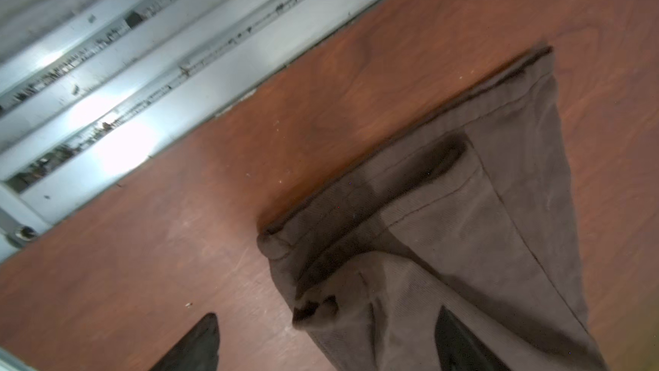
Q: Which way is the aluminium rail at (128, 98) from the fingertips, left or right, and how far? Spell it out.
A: four inches to the left
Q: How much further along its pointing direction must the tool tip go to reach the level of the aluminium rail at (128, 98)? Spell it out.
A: three inches
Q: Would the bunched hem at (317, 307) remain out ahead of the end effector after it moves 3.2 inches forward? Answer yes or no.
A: no
